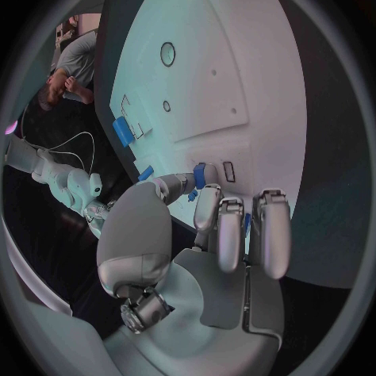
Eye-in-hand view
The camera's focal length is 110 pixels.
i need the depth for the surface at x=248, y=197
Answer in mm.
Approx. 129 millimeters
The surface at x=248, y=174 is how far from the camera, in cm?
Approx. 10.7 centimeters
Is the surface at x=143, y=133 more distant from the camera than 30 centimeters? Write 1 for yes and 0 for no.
0
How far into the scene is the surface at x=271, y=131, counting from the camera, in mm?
Approx. 72 millimeters
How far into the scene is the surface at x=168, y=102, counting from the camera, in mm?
Approx. 118 millimeters
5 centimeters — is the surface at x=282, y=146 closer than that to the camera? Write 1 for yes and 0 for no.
0
